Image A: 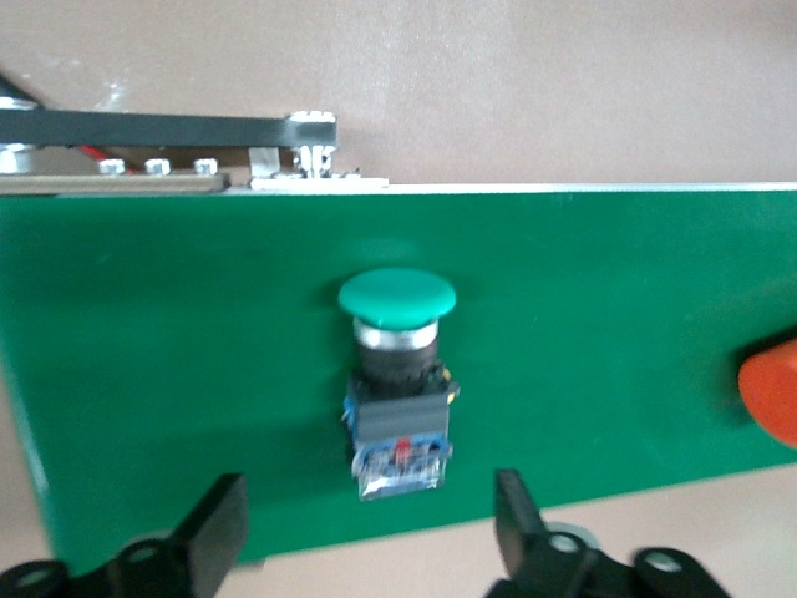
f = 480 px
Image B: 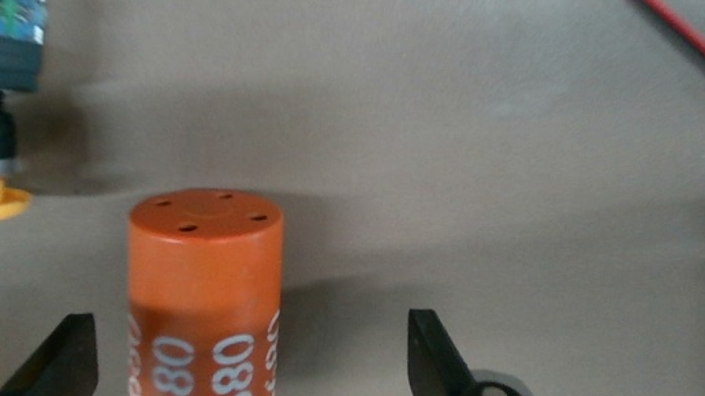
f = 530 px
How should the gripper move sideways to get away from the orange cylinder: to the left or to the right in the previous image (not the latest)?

left

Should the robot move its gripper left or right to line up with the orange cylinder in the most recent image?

left

